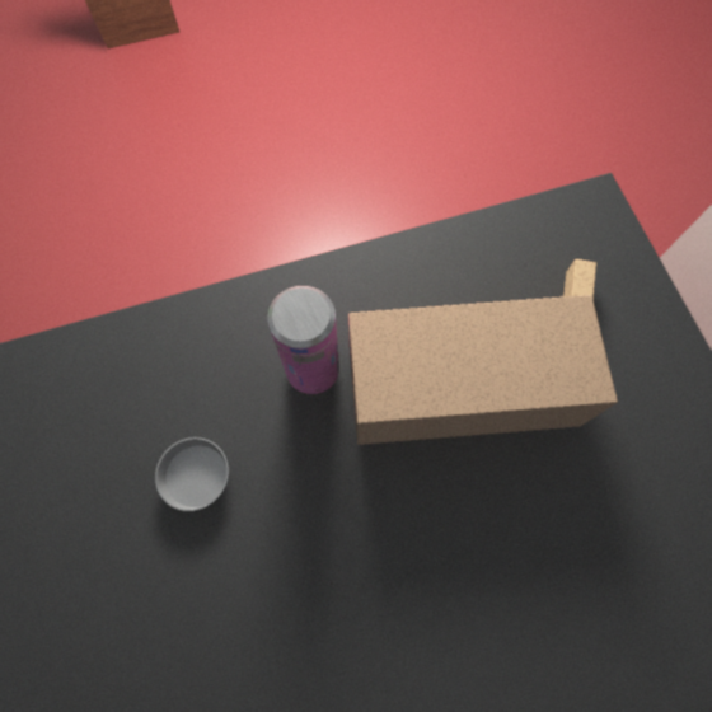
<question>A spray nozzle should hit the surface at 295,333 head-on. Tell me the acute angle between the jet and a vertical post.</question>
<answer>Roughly 2 deg.</answer>
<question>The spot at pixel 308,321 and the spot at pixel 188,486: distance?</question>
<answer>Roughly 8 inches.</answer>
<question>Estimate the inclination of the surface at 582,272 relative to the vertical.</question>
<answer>Roughly 90 deg.</answer>
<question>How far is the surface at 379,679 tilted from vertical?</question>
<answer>Roughly 90 deg.</answer>
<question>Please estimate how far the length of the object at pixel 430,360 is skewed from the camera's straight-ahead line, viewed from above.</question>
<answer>Roughly 85 deg.</answer>
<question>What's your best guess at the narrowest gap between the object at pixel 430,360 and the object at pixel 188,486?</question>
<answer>Roughly 5 inches.</answer>
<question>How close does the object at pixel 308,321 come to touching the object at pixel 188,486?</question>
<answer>Roughly 4 inches.</answer>
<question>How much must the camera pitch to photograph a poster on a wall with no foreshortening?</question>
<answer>Roughly 70 deg.</answer>
